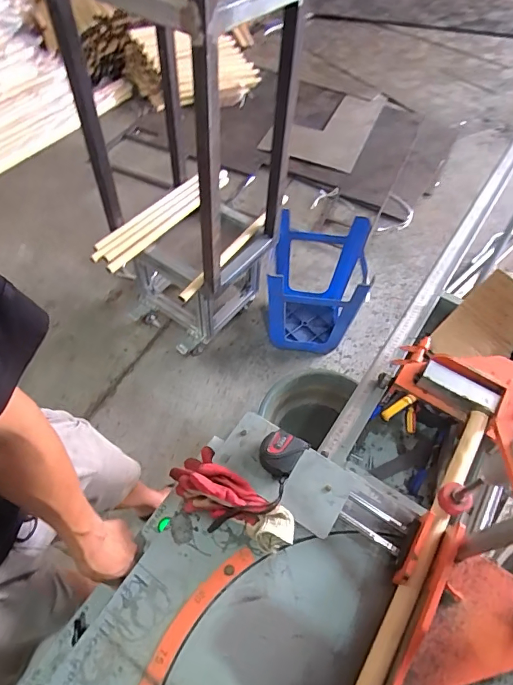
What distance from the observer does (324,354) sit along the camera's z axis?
1.66m

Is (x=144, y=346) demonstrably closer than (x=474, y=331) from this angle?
No

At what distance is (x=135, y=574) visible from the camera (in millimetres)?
600

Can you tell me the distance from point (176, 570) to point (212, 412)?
896 mm

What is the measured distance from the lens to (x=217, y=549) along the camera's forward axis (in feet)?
2.04

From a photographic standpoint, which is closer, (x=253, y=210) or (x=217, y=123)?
(x=217, y=123)

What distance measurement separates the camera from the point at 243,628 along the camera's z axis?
569mm

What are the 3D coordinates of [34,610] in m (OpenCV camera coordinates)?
(-0.339, 0.407, 0.652)

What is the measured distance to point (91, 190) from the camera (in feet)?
7.97

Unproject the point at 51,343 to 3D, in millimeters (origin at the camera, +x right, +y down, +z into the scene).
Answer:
(-810, 3, 1689)

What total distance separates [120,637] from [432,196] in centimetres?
246.5

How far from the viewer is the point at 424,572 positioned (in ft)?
1.94

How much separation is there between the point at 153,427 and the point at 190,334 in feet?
1.23

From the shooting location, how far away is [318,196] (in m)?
2.23

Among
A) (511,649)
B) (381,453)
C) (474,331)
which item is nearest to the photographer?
(511,649)

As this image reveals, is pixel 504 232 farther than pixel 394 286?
Yes

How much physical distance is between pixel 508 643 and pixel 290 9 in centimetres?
121.8

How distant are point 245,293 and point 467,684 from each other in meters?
1.29

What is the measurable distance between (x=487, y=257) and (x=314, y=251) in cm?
91.6

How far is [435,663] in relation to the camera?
54.5 cm

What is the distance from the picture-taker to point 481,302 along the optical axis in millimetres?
979

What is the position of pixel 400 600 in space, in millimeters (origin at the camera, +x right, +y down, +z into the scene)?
(194, 348, 578)

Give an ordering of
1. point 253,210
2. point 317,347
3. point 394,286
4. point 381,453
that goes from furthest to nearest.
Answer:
point 253,210
point 394,286
point 317,347
point 381,453
